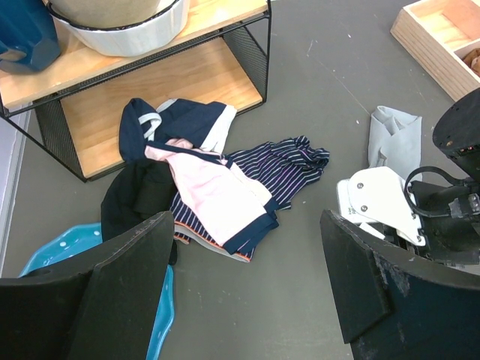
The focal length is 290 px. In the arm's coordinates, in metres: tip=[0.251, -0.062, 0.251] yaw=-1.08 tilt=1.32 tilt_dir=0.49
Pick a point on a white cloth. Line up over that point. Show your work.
White cloth: pixel (395, 130)
Going straight down, the gripper lands at: (250, 279)
Gap right in the picture ≈ 0.209 m
Gap up in the picture ≈ 0.198 m
Picture right, in the arm's axes = (cos(yaw), sin(yaw)) = (cos(-1.08), sin(-1.08)) = (0.471, -0.882)
Picture up, in the arm's axes = (-sin(yaw), cos(yaw)) = (0.882, 0.471)
Move = gap right × picture right + gap up × picture up = 0.209 × (0.471, -0.882) + 0.198 × (0.882, 0.471) = (0.273, -0.091) m
New position = tip + move = (0.251, -0.062) + (0.273, -0.091) = (0.524, -0.153) m
Distance to move = √(0.273² + (-0.091)²) = 0.288 m
Lined up before the move (within 0.02 m)? 0.288 ≥ 0.02, so no
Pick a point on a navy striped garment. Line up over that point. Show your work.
Navy striped garment: pixel (287, 165)
Going straight down, the gripper lands at: (250, 279)
Gap right in the picture ≈ 0.052 m
Gap up in the picture ≈ 0.146 m
Picture right, in the arm's axes = (cos(yaw), sin(yaw)) = (cos(-1.08), sin(-1.08)) = (0.471, -0.882)
Picture up, in the arm's axes = (-sin(yaw), cos(yaw)) = (0.882, 0.471)
Move = gap right × picture right + gap up × picture up = 0.052 × (0.471, -0.882) + 0.146 × (0.882, 0.471) = (0.153, 0.023) m
New position = tip + move = (0.251, -0.062) + (0.153, 0.023) = (0.404, -0.039) m
Distance to move = √(0.153² + 0.023²) = 0.155 m
Lined up before the move (within 0.02 m)? 0.155 ≥ 0.02, so no
